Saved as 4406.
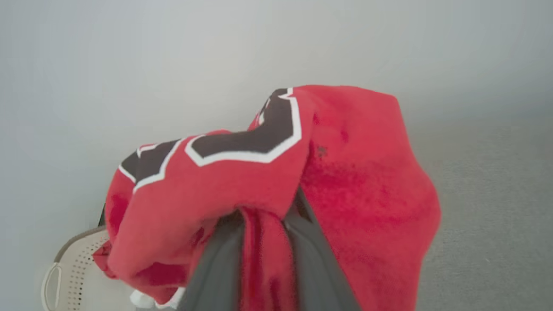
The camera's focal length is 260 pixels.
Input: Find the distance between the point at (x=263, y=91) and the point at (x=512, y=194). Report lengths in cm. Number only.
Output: 41.5
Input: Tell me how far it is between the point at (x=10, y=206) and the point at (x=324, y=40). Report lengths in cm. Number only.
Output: 70.1
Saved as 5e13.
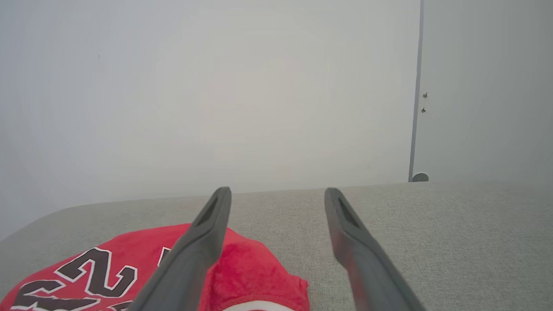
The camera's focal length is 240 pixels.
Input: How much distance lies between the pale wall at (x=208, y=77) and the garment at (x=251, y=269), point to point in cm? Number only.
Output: 48.7
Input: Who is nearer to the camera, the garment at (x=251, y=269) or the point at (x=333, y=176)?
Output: garment at (x=251, y=269)
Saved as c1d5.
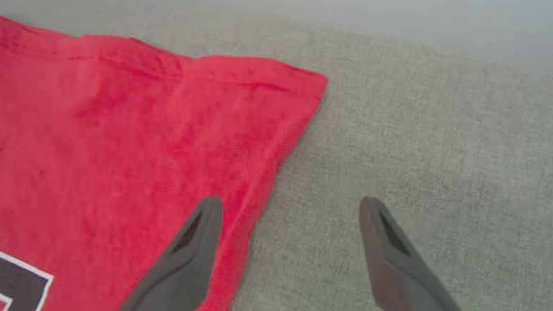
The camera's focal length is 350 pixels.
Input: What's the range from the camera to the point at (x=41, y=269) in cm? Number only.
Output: 20.1
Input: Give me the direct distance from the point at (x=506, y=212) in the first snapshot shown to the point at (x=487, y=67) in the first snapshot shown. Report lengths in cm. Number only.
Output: 30.2
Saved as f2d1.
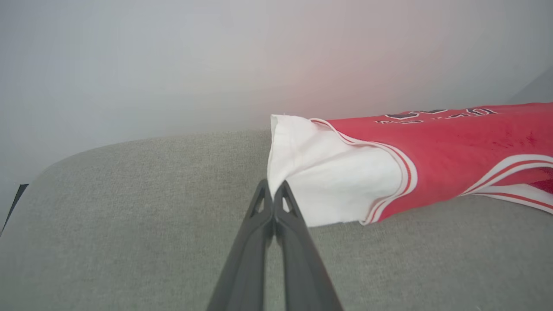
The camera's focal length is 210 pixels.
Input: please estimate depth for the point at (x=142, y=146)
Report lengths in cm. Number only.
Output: 25.2
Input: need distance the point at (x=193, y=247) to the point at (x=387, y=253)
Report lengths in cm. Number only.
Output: 17.1
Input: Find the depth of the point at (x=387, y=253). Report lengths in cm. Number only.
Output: 18.1
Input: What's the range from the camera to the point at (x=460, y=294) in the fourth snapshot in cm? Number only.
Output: 16.3
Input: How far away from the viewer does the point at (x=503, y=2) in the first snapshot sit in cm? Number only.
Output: 37.7
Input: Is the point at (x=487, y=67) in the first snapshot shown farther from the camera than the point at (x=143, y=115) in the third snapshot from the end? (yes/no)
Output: no
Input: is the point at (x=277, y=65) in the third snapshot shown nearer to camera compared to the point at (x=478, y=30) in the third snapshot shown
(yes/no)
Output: yes
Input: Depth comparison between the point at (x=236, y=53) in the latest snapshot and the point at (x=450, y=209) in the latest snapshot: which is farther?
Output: point at (x=236, y=53) in the latest snapshot
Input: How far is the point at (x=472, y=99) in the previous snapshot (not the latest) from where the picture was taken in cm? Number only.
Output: 21.4
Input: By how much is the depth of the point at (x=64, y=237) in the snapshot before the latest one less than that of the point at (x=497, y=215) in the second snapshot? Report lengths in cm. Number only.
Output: 12.1
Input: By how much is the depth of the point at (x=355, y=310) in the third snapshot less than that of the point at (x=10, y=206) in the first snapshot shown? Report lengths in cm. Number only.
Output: 33.7
